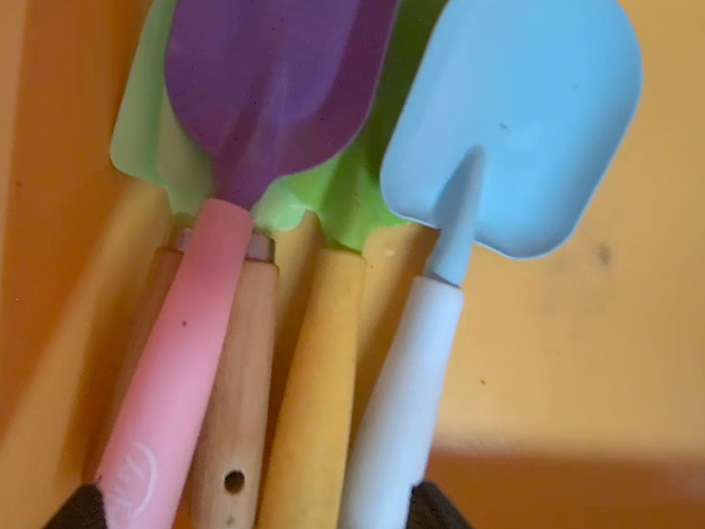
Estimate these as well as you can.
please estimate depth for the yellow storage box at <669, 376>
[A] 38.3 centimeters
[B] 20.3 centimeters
B
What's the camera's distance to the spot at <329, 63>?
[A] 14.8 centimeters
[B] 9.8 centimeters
A
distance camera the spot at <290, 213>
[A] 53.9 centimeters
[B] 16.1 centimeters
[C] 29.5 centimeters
B
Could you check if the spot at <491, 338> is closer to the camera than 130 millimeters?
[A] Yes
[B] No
B
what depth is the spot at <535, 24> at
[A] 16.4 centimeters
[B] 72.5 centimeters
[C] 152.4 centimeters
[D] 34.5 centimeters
A
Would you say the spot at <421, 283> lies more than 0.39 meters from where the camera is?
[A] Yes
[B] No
B
